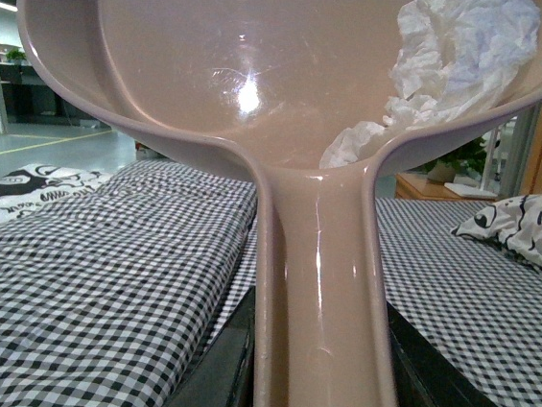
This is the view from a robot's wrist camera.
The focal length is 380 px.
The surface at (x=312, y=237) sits 9.5 centimeters from the camera.
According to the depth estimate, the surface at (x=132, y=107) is 17.3 centimeters from the camera.
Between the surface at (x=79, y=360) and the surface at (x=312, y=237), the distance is 46.0 centimeters.
